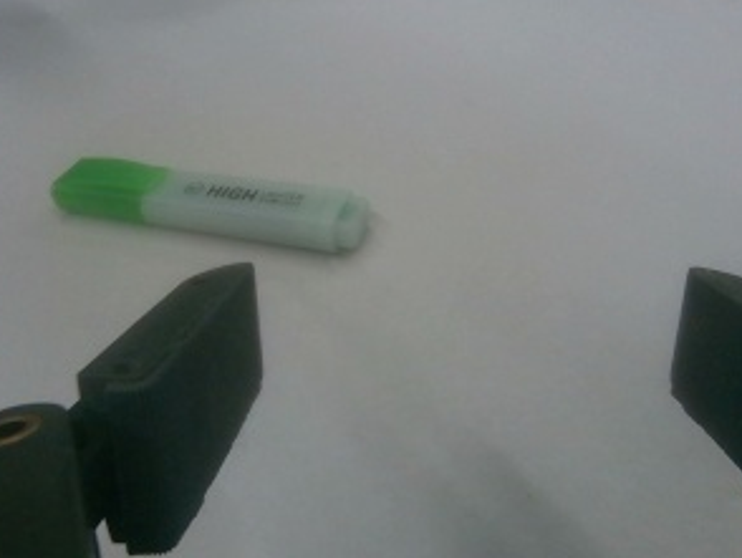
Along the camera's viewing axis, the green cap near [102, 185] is 20.4 cm out.
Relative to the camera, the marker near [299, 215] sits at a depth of 19.3 cm.
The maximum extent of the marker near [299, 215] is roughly 12.1 cm.
